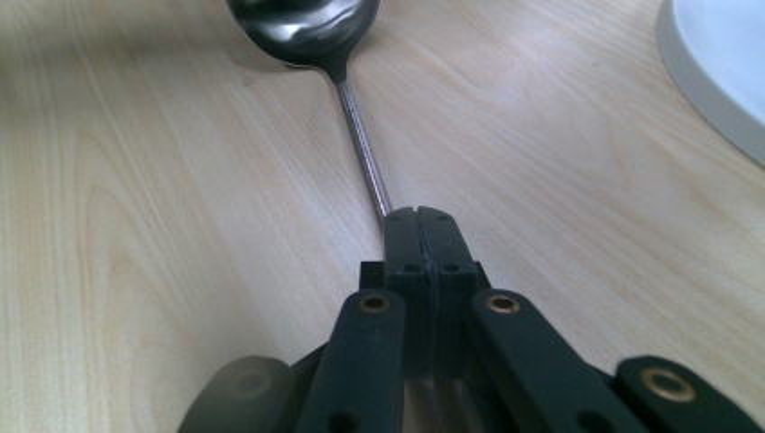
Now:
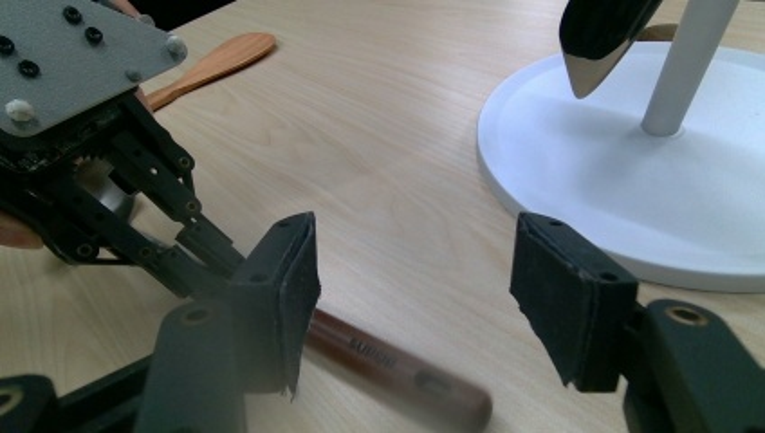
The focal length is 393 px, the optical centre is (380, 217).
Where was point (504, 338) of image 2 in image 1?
[694, 294]
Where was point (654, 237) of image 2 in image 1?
out of view
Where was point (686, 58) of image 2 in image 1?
out of view
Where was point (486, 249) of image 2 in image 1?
[668, 167]
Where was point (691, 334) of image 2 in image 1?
on the gripper
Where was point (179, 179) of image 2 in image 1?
moved
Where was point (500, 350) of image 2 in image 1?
[687, 311]
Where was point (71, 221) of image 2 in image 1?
moved
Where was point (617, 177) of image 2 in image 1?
out of view
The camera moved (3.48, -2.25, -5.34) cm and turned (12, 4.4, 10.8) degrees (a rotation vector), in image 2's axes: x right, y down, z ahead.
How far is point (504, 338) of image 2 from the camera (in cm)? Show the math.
In image 1: (694, 294)
Lens distortion: small
Without the rotation = (694, 294) rotated by (-12, -4.4, -10.8) degrees = (677, 318)
Parallax in x = 677 − 504 = 173 px
Pixels from centre = 677 − 380 = 297 px
Depth = (focal length × move right − pixels from centre × move ahead) ÷ parallax = (393 × 3.48 − 297 × (-5.34)) ÷ 173 = (1367.64 − (-1585.98)) ÷ 173 = 2953.62 ÷ 173 = 17.1 cm
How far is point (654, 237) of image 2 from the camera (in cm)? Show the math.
In image 1: out of view, so can't triangulate
Depth ≈ 17.7 cm
